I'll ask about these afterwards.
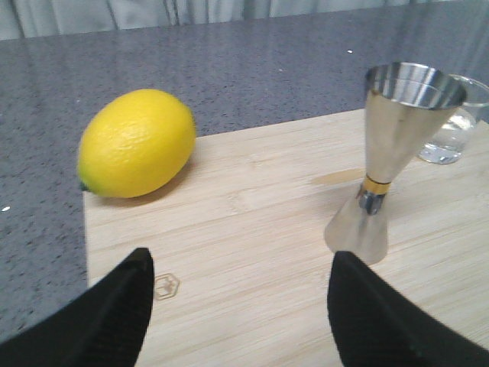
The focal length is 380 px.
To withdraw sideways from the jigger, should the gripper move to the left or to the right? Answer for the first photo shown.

Left.

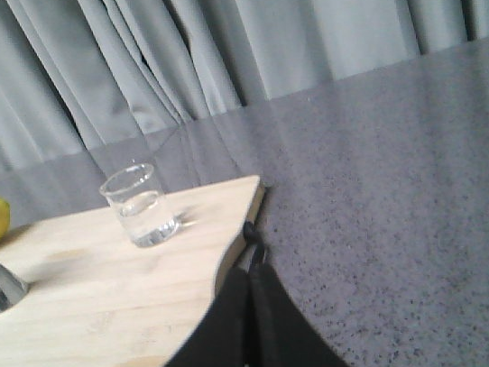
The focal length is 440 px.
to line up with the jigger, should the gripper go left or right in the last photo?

Left.

